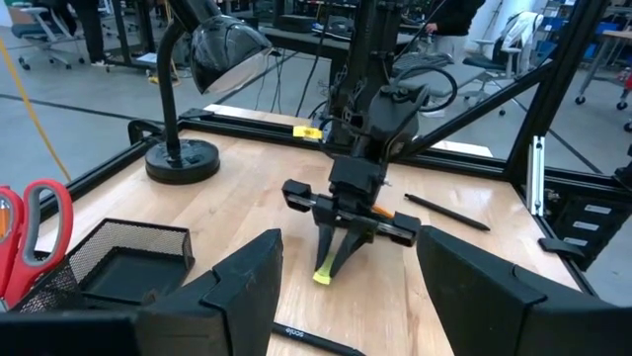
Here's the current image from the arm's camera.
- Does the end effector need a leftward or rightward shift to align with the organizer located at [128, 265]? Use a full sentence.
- Measured against the claw, the organizer located at [128, 265] lies left.
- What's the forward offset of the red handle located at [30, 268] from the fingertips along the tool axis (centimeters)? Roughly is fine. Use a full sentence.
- For the fingertips to be even with the red handle located at [30, 268], the arm must advance 11 centimeters.
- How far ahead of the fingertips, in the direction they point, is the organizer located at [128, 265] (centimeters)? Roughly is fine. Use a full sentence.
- For the fingertips to be even with the organizer located at [128, 265], the arm must advance 23 centimeters.
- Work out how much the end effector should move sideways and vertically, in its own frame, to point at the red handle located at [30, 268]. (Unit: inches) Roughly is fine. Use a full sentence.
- The in-plane displacement from the gripper axis to the red handle located at [30, 268] amounts to 9 inches to the left and 4 inches down.
